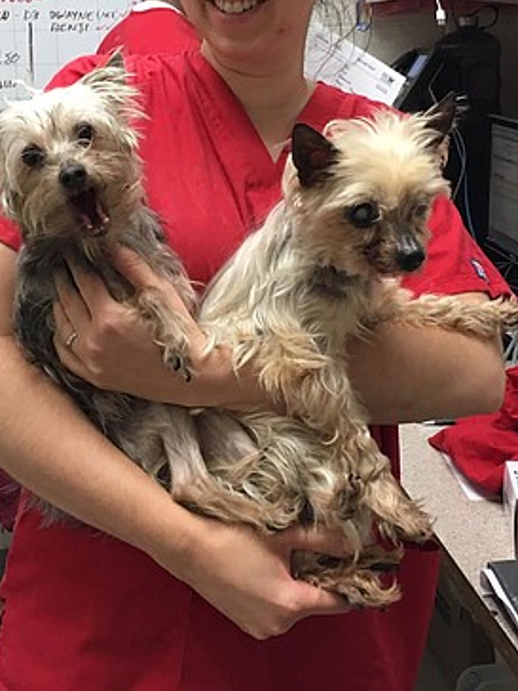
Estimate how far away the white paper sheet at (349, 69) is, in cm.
262.7
